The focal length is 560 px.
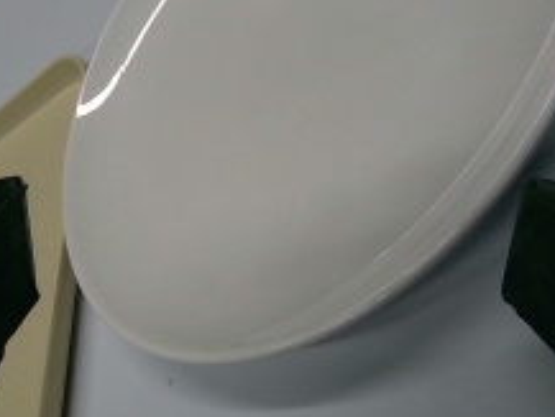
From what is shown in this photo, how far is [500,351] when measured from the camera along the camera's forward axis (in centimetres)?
11.7

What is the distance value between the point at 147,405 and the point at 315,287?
7.8 centimetres

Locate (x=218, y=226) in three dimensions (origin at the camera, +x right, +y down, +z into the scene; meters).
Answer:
(-0.019, 0.005, 0.172)

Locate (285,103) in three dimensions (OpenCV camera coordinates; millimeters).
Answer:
(2, -33, 174)

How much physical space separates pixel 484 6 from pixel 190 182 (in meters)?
0.104

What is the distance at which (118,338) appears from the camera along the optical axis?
194mm

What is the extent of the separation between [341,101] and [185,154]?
0.066 m

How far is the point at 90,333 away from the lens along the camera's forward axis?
0.672 ft

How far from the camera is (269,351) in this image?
0.417ft

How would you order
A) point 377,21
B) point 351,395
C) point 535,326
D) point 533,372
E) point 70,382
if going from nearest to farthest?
point 535,326, point 533,372, point 351,395, point 377,21, point 70,382

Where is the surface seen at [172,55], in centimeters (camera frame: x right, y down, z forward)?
(-4.4, -6.4, 22.5)

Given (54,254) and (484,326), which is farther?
(54,254)

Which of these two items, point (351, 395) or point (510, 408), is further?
point (351, 395)

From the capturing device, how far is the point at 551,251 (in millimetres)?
83

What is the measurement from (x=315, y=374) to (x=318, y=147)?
60 millimetres

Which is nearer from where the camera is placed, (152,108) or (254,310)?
(254,310)

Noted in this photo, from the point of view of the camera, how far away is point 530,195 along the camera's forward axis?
84mm

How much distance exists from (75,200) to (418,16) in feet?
0.461

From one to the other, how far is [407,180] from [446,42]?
3.8 centimetres

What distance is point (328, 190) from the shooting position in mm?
148

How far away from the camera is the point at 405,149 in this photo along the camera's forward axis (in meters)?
0.136

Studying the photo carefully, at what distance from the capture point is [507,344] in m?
0.116

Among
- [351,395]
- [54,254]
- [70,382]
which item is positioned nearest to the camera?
[351,395]
